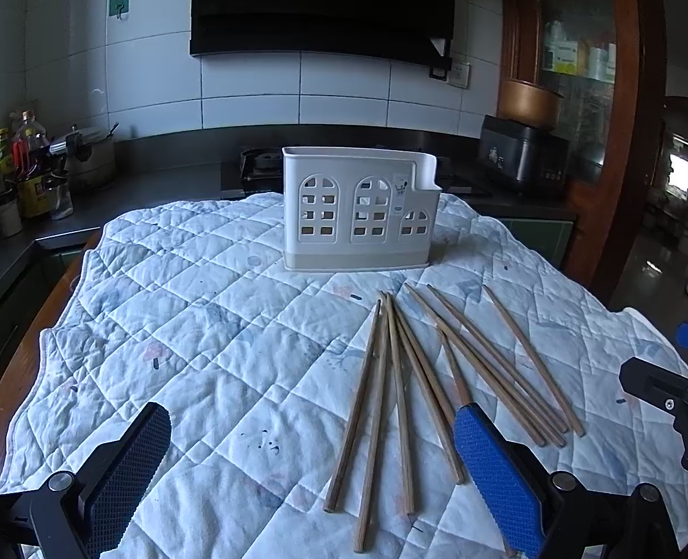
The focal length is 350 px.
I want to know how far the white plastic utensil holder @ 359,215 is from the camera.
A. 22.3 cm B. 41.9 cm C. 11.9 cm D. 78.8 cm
B
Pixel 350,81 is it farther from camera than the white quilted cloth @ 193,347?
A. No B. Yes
B
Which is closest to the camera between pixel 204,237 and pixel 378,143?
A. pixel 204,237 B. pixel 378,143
A
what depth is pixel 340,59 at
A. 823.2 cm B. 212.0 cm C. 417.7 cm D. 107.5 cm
D
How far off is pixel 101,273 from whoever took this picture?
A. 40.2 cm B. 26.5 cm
A
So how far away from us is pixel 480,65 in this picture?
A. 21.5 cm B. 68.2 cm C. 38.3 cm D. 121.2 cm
D
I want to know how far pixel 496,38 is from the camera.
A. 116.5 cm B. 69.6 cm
A
